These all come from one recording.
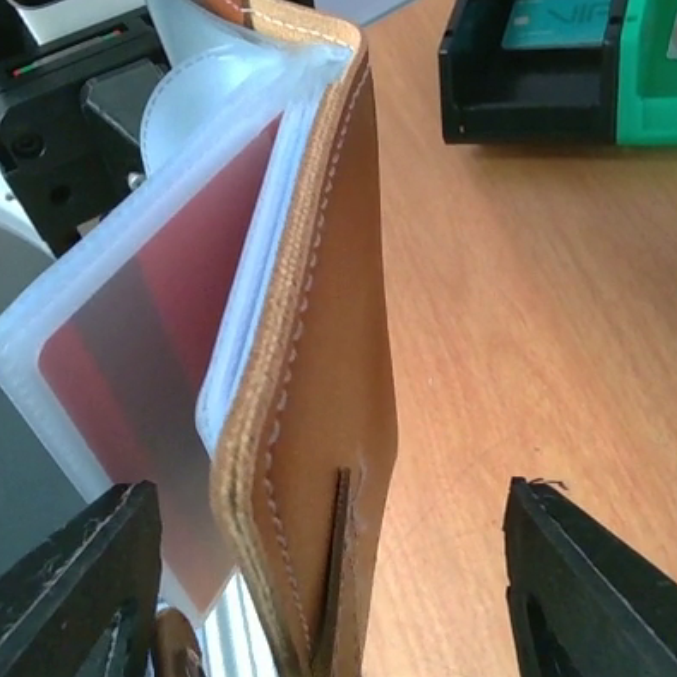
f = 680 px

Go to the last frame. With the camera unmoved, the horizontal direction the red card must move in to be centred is right.
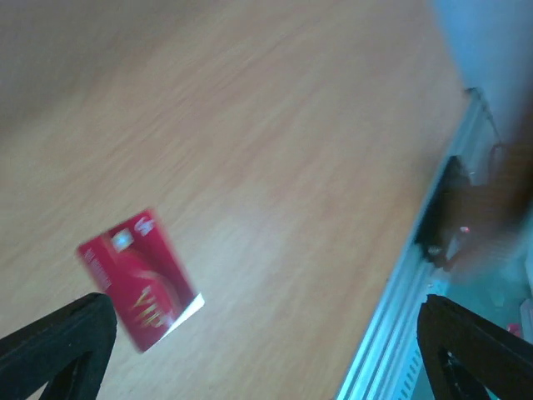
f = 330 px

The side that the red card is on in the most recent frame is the left.
